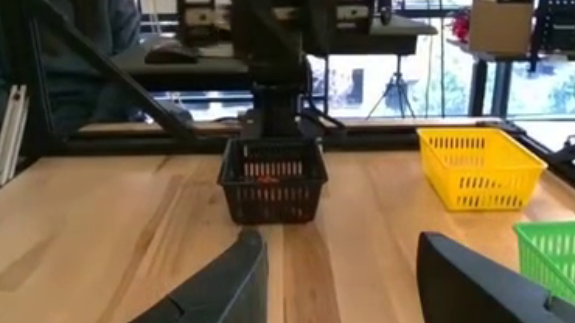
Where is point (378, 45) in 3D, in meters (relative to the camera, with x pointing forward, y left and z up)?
(1.131, -0.205, 0.260)

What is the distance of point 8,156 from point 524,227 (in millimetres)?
634

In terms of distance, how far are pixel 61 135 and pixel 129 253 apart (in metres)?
0.363

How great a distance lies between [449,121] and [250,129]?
34.8 cm

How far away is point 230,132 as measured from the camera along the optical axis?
809mm

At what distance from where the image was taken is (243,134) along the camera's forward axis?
77.6 cm

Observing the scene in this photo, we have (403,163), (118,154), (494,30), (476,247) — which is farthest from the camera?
(494,30)

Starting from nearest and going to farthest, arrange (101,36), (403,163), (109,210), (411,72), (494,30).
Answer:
(109,210) → (403,163) → (101,36) → (494,30) → (411,72)

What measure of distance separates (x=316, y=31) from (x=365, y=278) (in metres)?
0.216

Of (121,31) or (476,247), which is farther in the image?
(121,31)

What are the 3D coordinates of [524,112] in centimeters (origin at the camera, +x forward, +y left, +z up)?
(361.3, -172.8, 35.6)

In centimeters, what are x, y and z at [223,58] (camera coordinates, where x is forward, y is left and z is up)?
(115.8, 14.6, 23.6)

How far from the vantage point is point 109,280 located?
1.461 ft

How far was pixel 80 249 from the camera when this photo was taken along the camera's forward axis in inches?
19.59

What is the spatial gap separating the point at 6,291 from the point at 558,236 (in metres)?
0.463

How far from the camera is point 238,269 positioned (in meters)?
0.084

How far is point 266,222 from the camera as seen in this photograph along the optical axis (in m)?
0.537

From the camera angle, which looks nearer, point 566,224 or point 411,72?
point 566,224

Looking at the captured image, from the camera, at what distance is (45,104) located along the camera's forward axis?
0.743 metres

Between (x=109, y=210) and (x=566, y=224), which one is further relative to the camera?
(x=109, y=210)

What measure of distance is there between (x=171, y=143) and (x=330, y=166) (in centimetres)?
24.4

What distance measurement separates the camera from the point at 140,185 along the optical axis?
2.142 feet

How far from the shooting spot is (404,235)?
51.2cm
